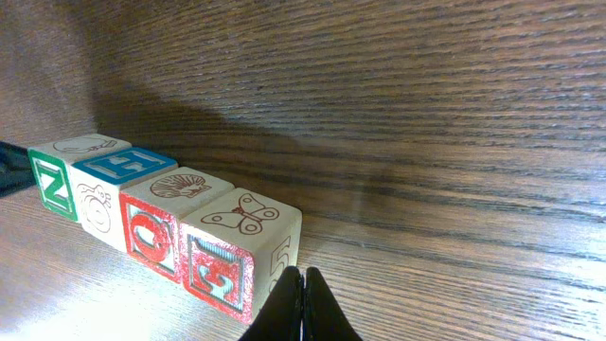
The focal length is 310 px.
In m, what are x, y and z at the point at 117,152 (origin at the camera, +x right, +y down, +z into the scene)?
(-0.082, -0.007, 0.137)

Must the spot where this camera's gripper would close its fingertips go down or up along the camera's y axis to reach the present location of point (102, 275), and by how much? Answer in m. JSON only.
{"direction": "down", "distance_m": 0.037}

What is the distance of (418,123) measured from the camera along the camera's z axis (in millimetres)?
86

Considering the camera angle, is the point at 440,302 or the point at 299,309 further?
the point at 440,302

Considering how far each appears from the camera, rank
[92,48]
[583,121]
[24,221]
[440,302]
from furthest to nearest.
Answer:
[24,221] → [92,48] → [440,302] → [583,121]

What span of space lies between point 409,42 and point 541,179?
0.158 feet

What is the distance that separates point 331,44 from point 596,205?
78 mm

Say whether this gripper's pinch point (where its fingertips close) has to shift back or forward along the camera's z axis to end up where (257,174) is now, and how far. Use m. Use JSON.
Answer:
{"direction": "forward", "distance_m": 0.023}

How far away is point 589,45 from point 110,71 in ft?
0.55

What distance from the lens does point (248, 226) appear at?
10.0 cm

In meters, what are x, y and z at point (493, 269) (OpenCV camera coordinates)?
(0.056, 0.029, 0.088)

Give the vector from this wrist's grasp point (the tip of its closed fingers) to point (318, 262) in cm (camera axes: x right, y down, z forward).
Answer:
(0.7, 0.1, 2.2)

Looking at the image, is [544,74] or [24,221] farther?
[24,221]

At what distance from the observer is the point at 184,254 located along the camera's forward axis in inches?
4.04

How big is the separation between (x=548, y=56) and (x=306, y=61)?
6.1 cm

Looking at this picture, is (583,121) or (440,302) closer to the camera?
(583,121)

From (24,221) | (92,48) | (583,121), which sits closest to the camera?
(583,121)

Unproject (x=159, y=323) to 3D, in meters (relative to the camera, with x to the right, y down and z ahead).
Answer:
(-0.088, 0.096, 0.190)

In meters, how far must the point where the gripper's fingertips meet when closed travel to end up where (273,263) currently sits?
0.01

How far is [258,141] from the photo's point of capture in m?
0.11

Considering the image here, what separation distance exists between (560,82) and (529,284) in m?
0.05

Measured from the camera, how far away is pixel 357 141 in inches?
3.76

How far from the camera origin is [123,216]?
0.11 metres

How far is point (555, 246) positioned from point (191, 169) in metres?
0.13

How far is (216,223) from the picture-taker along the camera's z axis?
3.96 inches

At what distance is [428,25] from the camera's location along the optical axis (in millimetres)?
78

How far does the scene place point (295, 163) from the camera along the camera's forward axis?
108 millimetres
